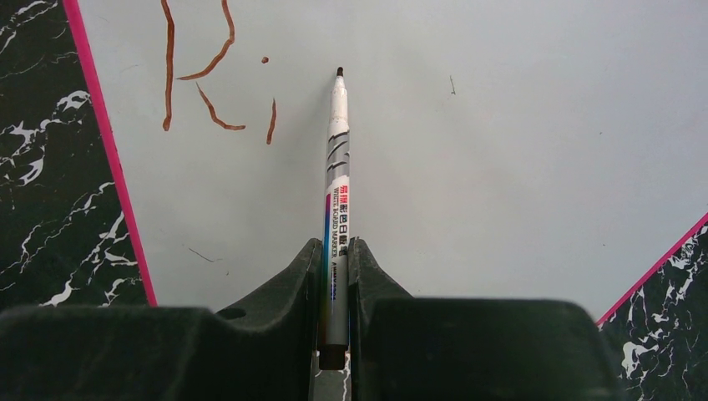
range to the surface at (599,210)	0.260m
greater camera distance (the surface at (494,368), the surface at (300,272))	The surface at (300,272)
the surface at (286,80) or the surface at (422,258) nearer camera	The surface at (286,80)
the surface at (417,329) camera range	0.033m
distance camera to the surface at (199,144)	0.202m
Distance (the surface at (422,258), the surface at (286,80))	0.165m
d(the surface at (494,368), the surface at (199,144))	0.204m
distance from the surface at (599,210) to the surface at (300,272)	0.249m
